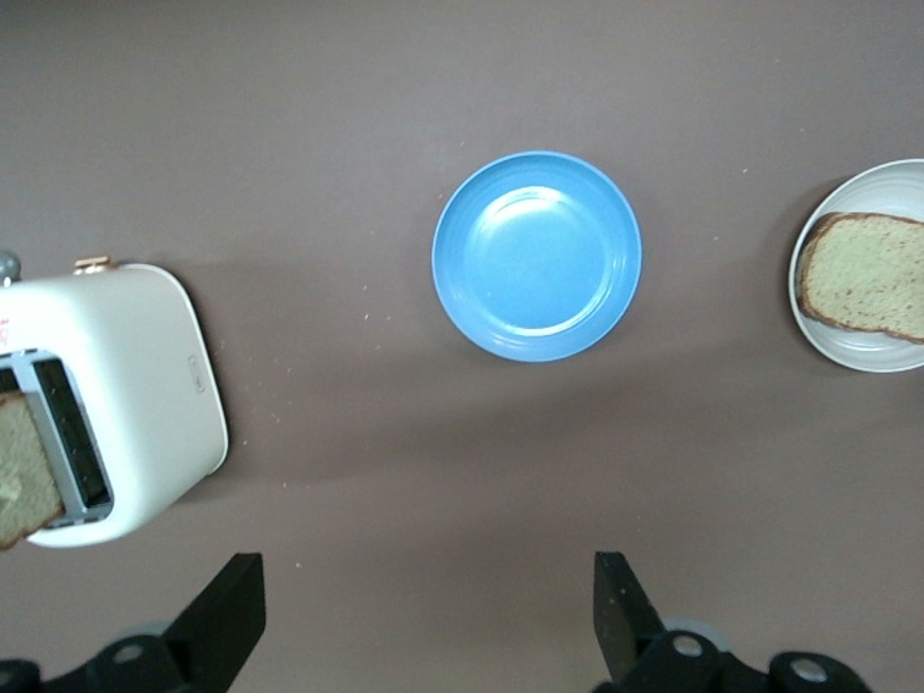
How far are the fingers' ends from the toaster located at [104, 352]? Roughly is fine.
I estimate 0.40m.
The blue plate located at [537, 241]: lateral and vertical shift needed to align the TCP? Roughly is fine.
About 0.08m right and 0.14m up.
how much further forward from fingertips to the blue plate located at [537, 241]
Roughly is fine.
0.39m along the approach axis.
